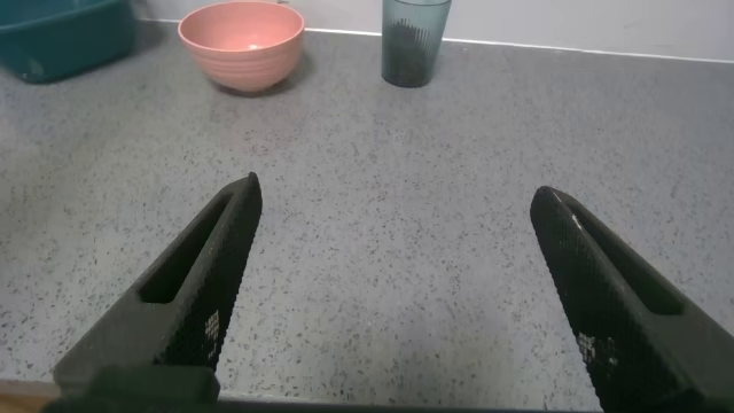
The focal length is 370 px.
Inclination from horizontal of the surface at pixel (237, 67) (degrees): 73 deg
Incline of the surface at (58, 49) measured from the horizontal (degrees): 71 deg
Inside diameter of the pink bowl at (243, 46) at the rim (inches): 5.3in
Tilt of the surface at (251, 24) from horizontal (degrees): 75 deg
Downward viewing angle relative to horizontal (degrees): 47 deg
